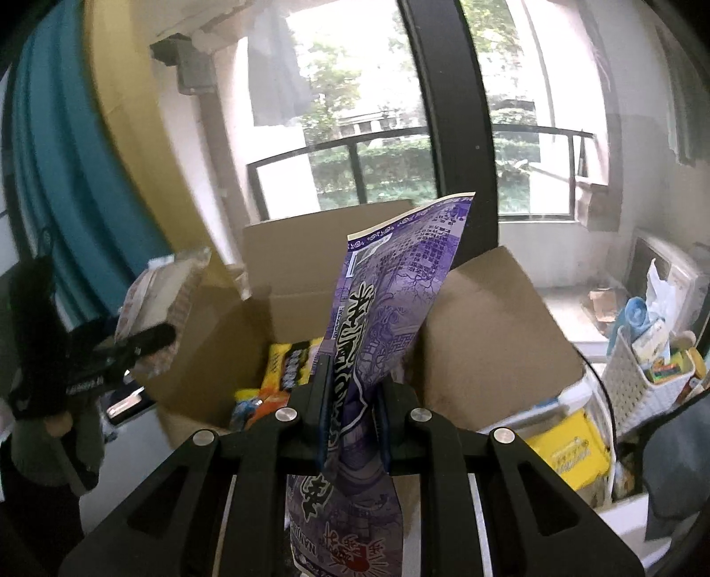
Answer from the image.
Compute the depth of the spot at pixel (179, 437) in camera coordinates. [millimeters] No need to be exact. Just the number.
201
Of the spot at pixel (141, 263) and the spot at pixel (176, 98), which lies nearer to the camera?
spot at pixel (141, 263)
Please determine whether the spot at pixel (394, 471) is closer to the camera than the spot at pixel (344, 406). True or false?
true
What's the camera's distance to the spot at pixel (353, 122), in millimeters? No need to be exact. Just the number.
1426
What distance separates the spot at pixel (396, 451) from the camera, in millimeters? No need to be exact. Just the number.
66
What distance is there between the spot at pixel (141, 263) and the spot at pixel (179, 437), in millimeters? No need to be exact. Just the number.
287
